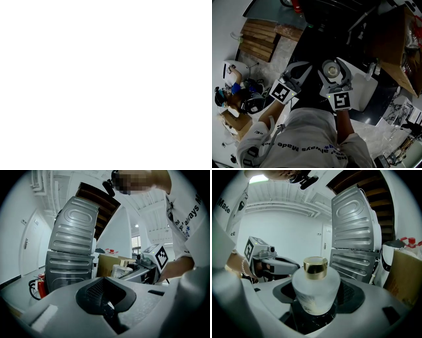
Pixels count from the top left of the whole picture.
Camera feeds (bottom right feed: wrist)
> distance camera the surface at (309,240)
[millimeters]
Close to 1963 millimeters.
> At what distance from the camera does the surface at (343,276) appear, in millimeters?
That's 487 millimeters.
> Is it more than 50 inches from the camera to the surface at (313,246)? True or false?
true
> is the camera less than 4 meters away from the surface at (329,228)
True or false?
true
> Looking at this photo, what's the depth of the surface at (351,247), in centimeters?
I'd estimate 42.3 centimeters.
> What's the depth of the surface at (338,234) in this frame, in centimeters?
The camera is 54.5 centimeters from the surface at (338,234).
